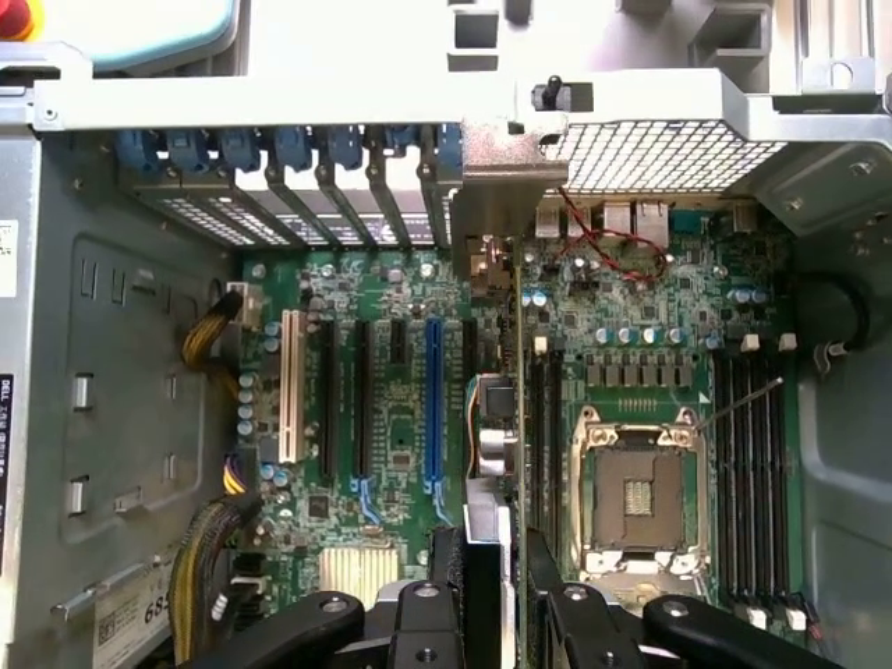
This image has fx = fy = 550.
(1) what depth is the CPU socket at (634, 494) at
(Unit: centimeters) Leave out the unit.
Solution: 30.9
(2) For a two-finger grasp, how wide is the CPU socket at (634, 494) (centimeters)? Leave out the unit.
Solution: 7.6
